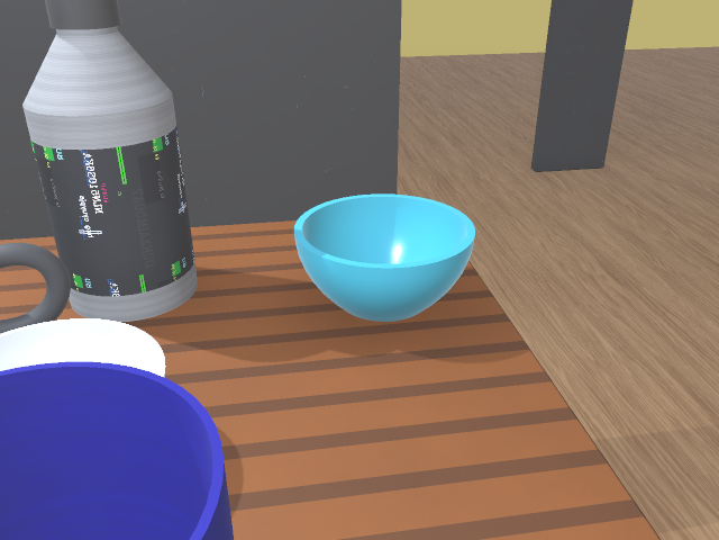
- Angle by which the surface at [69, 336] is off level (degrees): 72
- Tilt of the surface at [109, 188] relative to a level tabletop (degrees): 90
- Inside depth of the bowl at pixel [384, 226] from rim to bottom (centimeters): 3.6
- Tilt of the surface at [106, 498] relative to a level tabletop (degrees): 89
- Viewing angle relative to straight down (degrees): 62
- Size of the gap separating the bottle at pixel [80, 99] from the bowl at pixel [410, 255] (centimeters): 5.7
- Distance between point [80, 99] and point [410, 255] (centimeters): 18.3
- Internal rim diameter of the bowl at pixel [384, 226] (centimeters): 8.3
